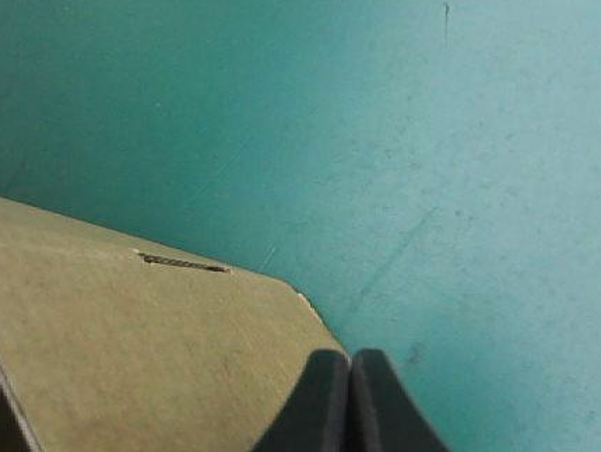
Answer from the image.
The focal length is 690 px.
For this photo, is the spot at pixel (4, 95) or the spot at pixel (362, 262) closer to the camera? Reply in plain English. The spot at pixel (362, 262) sits closer.
From this vantage point, how far off is the spot at pixel (400, 41) (centimetres)? Round it. Reply in plain English. 29 cm, roughly.
Please report the distance between the lens and the spot at pixel (249, 118). [centimetres] Round it. Reply in plain English. Approximately 30 cm.
How far is the spot at pixel (590, 87) from me, looking through this camera (centimetres)? Round it. Reply in plain English. That's 27 cm.
I'm wondering how far the spot at pixel (362, 262) is from the spot at pixel (590, 87). [centimetres] Round it. Reply in plain English. Just about 11 cm.
Find the distance between the spot at pixel (295, 4) and the camera. [centimetres] Round it. Reply in plain English. About 30 cm.
What distance separates the spot at pixel (323, 245) from the camera (centimetres)? Round it. Reply in plain English. It's roughly 28 cm from the lens.
Quick check: how far is the spot at pixel (295, 4) from the spot at pixel (4, 95) (centimetres)? Round it. Reply in plain English. Close to 14 cm.
